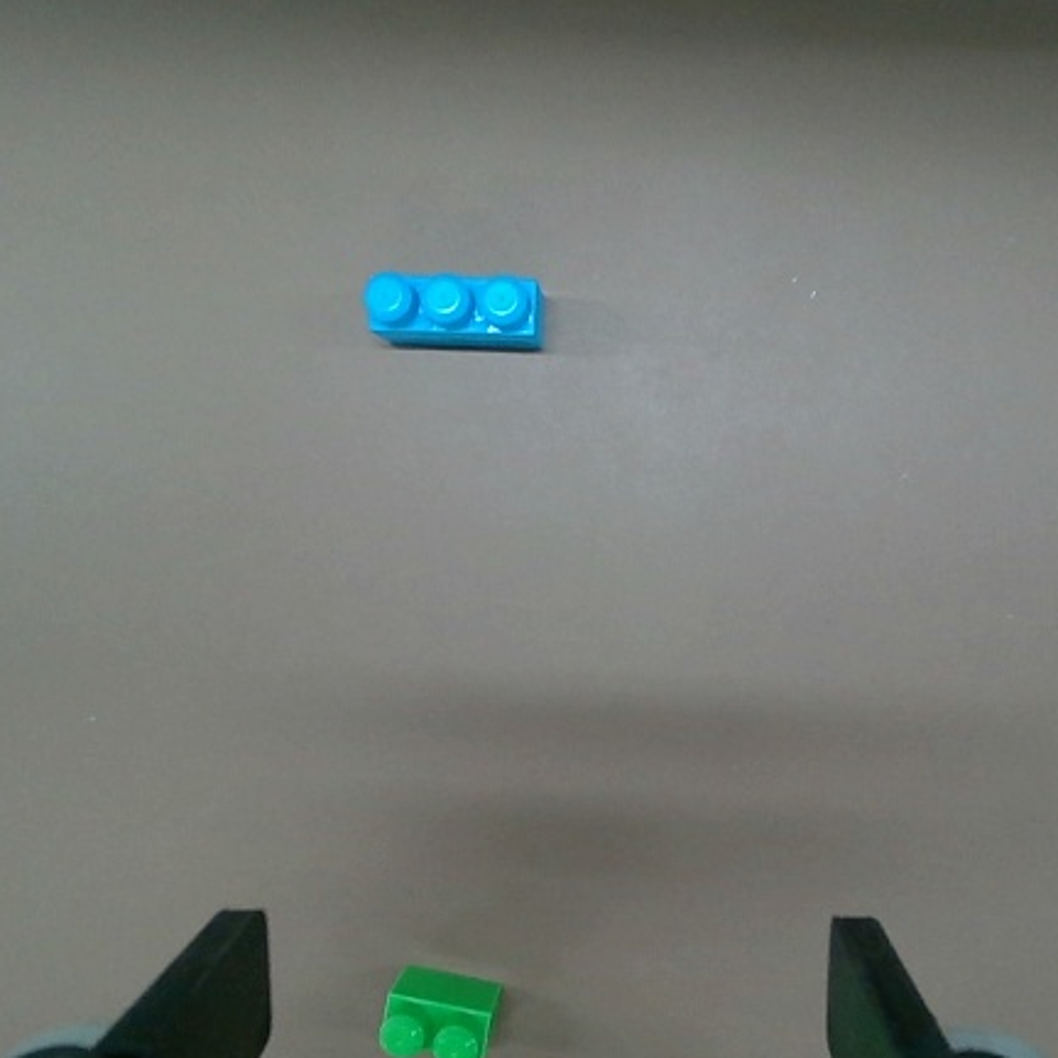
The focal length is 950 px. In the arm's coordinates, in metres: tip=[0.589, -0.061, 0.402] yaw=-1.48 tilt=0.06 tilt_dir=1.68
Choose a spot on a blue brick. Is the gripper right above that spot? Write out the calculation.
Blue brick: pixel (454, 309)
Where the gripper would land: (639, 619)
Gap right in the image ≈ -0.094 m
Gap up in the image ≈ 0.176 m
Image right, in the arm's axes = (cos(yaw), sin(yaw)) = (cos(-1.48), sin(-1.48)) = (0.091, -0.996)
Image up, in the arm's axes = (-sin(yaw), cos(yaw)) = (0.996, 0.091)
Move = gap right × image right + gap up × image up = -0.094 × (0.091, -0.996) + 0.176 × (0.996, 0.091) = (0.167, 0.110) m
Target = tip + move = (0.589, -0.061) + (0.167, 0.110) = (0.756, 0.049) m
Distance to move = √(0.167² + 0.110²) = 0.200 m
Lined up (within 0.02 m)? 0.200 ≥ 0.02, so no
